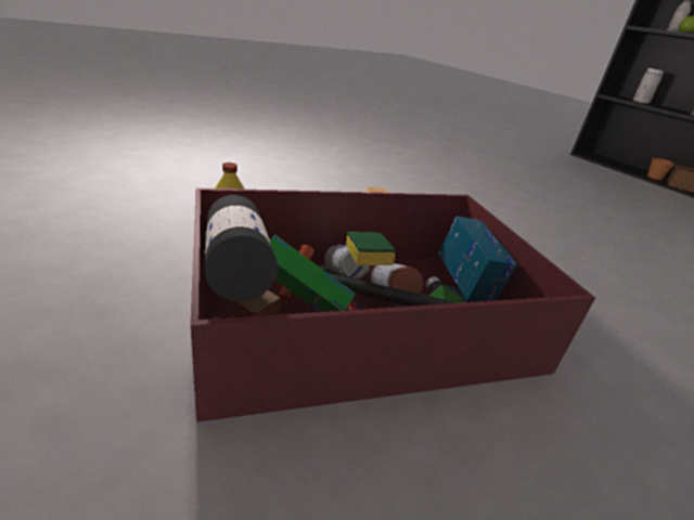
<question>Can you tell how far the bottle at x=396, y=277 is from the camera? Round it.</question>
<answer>Estimated at 0.77 m.</answer>
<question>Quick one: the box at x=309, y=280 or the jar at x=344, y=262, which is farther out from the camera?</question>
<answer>Looks like the jar.</answer>
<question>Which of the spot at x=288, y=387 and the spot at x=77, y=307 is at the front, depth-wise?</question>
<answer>The closer one is the spot at x=288, y=387.</answer>
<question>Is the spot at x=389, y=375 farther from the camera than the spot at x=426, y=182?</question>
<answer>No.</answer>
